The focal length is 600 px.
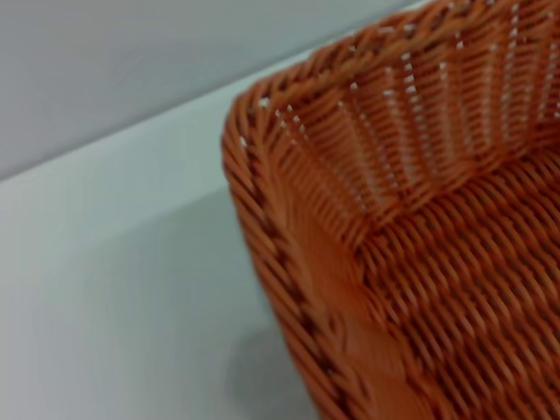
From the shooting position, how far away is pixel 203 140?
1.191 ft

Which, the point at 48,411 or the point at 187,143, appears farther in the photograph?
the point at 187,143

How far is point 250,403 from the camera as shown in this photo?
279 millimetres

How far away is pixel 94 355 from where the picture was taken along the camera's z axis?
30.0cm

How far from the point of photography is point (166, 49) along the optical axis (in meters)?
0.34

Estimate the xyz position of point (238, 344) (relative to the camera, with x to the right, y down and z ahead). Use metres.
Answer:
(-0.020, 0.065, 0.291)

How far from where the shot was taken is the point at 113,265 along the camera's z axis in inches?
12.78

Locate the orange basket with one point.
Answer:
(443, 256)

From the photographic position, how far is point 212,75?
37.4 cm

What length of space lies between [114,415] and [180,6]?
0.21 m

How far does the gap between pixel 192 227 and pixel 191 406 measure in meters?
0.10

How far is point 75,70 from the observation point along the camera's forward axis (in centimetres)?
33.1

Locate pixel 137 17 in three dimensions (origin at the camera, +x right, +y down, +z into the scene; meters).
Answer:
(-0.075, -0.102, 0.321)

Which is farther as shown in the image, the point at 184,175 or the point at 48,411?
the point at 184,175

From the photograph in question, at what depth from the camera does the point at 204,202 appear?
33.8cm

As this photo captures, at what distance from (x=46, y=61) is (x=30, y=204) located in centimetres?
8.7

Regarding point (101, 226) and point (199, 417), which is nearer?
point (199, 417)

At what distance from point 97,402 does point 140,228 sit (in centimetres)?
9.4
